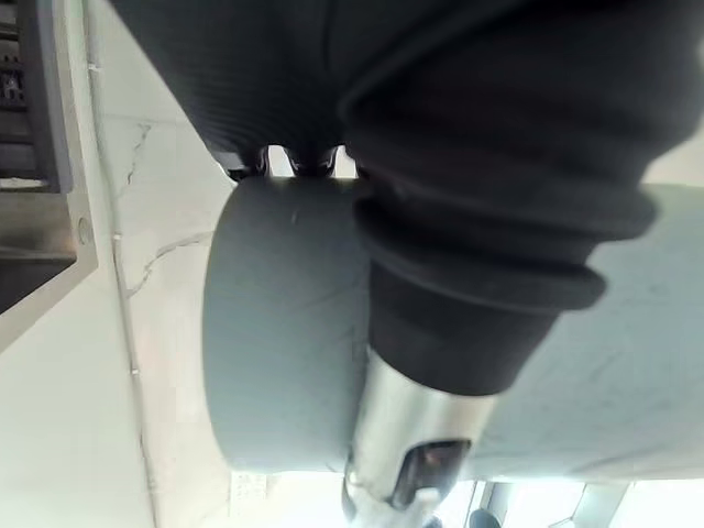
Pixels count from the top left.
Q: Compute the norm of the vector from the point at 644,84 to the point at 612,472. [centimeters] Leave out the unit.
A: 10
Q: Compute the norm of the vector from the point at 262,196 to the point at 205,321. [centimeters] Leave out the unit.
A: 4
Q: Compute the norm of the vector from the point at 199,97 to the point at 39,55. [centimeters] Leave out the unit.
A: 36
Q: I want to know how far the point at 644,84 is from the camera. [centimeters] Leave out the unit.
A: 5
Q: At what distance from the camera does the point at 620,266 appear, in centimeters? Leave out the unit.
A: 8
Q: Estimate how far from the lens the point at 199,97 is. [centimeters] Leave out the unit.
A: 7
